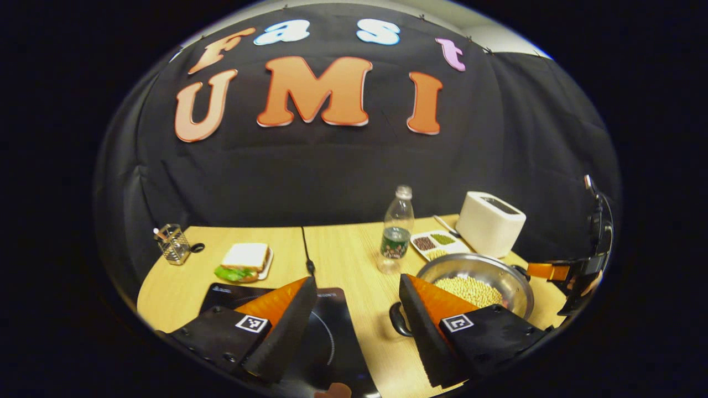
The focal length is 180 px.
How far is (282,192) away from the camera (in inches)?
22.24

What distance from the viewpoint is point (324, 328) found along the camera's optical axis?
8.24 inches

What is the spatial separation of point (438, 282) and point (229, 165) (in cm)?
74.6

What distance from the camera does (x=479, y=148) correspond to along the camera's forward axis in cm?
65.3

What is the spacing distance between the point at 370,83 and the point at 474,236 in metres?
0.68

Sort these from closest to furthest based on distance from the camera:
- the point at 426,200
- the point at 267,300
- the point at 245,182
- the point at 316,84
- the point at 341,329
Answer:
the point at 267,300
the point at 341,329
the point at 316,84
the point at 245,182
the point at 426,200

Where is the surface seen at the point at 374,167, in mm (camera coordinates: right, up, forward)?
(73, 132, 602)

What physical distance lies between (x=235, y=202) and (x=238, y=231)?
0.12 m

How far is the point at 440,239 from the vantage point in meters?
0.53

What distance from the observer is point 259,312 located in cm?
7.8

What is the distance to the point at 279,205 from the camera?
22.95 inches

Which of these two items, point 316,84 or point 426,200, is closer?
point 316,84

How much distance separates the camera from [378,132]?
1.798 feet

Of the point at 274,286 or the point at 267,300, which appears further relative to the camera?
the point at 274,286

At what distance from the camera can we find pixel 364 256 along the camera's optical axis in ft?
1.51

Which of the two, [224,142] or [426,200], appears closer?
[224,142]

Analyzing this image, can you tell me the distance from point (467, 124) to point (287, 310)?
2.862 feet

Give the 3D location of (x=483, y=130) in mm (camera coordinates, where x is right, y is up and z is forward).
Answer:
(622, 385, 616)

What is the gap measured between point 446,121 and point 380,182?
1.311ft

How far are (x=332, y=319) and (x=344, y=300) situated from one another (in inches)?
2.02

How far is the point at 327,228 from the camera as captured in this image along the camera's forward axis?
0.60 meters

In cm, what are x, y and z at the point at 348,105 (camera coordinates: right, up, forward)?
(-1.8, 35.3, 49.7)

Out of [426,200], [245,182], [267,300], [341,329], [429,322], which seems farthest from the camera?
[426,200]
